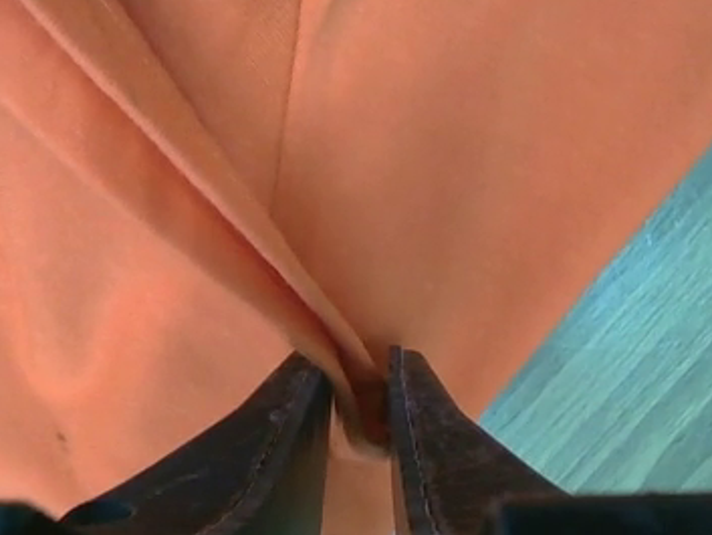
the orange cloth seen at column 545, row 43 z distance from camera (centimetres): 14.3
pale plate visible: false
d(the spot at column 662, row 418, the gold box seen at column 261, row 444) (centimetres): not in frame
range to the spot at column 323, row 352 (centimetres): 15.6
